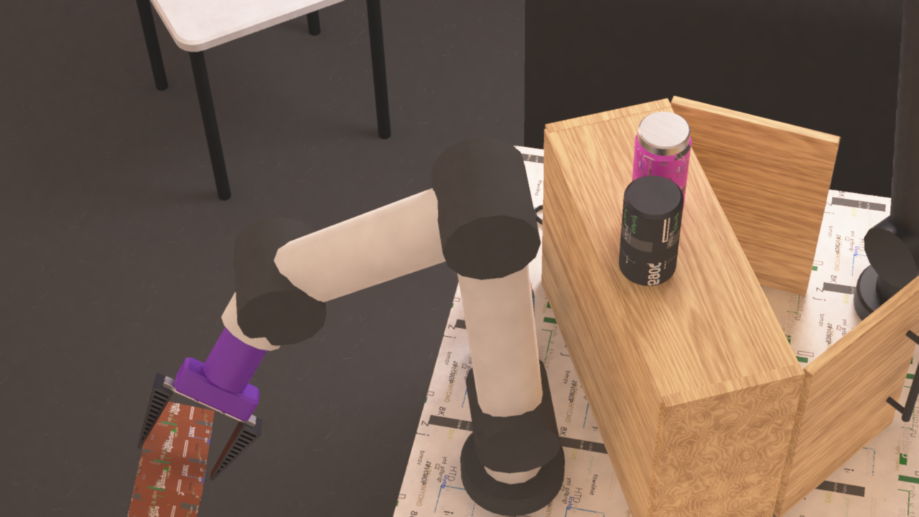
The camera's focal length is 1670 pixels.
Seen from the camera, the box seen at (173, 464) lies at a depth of 6.4 ft.
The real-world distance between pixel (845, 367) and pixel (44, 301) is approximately 6.5 ft.
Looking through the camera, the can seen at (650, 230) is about 6.0 ft away.
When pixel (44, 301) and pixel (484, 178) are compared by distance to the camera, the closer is pixel (484, 178).
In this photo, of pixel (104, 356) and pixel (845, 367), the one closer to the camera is pixel (845, 367).
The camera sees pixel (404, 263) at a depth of 5.8 ft.
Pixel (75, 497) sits 10.2 ft from the camera.
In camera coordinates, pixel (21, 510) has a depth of 10.1 ft.
